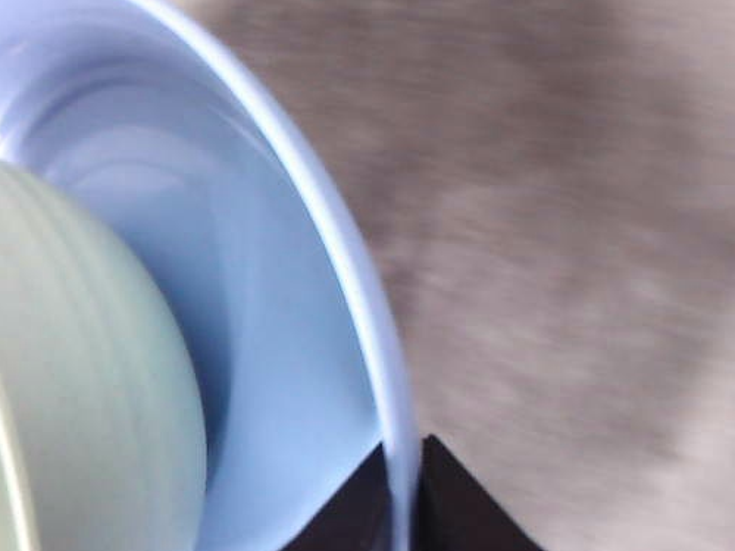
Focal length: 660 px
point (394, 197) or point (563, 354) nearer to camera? Point (563, 354).
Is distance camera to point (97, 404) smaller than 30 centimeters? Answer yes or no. Yes.
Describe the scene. A close, blurry view shows the curved rim of a glossy light blue dish on the left, with a pale greenish, rounded piece inside it. Dark gripper tips are at the rim near the bottom. The surface to the right is a mottled grey-brown.
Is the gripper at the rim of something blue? Yes, at a light blue rim.
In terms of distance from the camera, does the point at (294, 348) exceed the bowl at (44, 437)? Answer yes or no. Yes.
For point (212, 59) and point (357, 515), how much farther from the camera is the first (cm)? 4.8 centimeters.
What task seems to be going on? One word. Grasping
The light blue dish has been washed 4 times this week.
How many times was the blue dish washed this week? 4 times
